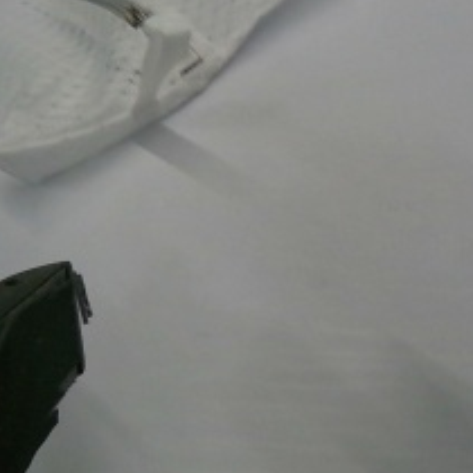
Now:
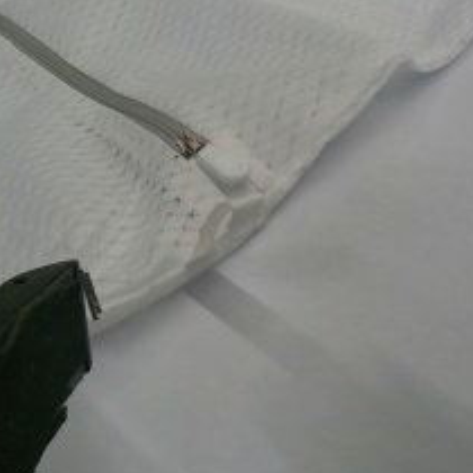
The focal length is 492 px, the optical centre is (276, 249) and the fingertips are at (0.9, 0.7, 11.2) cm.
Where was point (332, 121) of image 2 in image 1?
out of view
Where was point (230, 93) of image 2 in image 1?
out of view
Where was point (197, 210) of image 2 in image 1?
[142, 66]
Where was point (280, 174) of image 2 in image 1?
[220, 45]
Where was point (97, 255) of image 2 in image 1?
[53, 104]
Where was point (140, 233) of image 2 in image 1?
[92, 88]
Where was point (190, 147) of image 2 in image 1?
[137, 18]
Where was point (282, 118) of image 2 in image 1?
out of view
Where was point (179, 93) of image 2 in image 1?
out of view
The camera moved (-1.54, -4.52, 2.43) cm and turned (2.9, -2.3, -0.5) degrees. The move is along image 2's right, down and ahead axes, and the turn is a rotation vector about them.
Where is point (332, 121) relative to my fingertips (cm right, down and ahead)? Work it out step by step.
Match in image 1: out of view, so can't triangulate
Depth ≈ 17.6 cm
Right of the camera = (x - centre x) × depth / focal length = (332 - 276) × 17.6 / 492 = 2.0 cm
Down from the camera = (y - centre y) × depth / focal length = (121 - 249) × 17.6 / 492 = -4.6 cm
Offset = (right, down, depth) - fingertips = (2.0, -4.6, 17.6) - (0.9, 0.7, 11.2) = (1.1, -5.3, 6.4) cm
Would the fingertips close on that exact spot? no
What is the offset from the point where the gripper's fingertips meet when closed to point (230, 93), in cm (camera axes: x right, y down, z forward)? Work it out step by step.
Match in image 1: out of view, so can't triangulate
Depth ≈ 18.8 cm
Right of the camera = (x - centre x) × depth / focal length = (230 - 276) × 18.8 / 492 = -1.8 cm
Down from the camera = (y - centre y) × depth / focal length = (93 - 249) × 18.8 / 492 = -6.0 cm
Offset = (right, down, depth) - fingertips = (-1.8, -6.0, 18.8) - (0.9, 0.7, 11.2) = (-2.7, -6.7, 7.6) cm
Would the fingertips close on that exact spot? no
